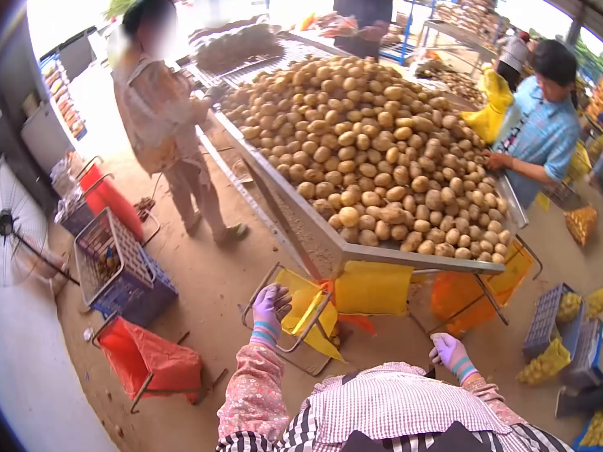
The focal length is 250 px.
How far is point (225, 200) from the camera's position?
6.077ft

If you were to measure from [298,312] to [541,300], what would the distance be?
183.3 cm

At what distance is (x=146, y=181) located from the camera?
1959mm

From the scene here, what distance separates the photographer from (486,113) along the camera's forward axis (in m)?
0.77

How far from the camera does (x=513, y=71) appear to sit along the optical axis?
1906 millimetres

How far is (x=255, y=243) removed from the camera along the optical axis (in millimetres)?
1636

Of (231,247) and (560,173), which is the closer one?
(560,173)

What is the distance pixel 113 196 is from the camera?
3.999 feet

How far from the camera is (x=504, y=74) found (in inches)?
81.27

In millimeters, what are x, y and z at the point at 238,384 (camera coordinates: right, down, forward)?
(-128, 293, 390)

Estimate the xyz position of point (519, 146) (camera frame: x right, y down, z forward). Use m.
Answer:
(0.877, -0.337, 0.692)

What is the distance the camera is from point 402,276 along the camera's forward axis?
2.478ft

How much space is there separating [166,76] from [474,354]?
2.16 meters

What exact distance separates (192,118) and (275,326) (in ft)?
2.82

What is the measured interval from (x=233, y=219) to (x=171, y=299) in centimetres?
68.6

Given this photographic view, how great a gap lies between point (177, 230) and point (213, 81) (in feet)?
3.44

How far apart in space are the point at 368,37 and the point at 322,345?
5.832 feet

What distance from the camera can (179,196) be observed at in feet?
4.53

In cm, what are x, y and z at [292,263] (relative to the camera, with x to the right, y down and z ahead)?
(-5.7, 22.4, 151.3)

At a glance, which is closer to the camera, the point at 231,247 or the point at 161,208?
the point at 231,247

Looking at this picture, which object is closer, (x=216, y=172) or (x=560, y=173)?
(x=560, y=173)
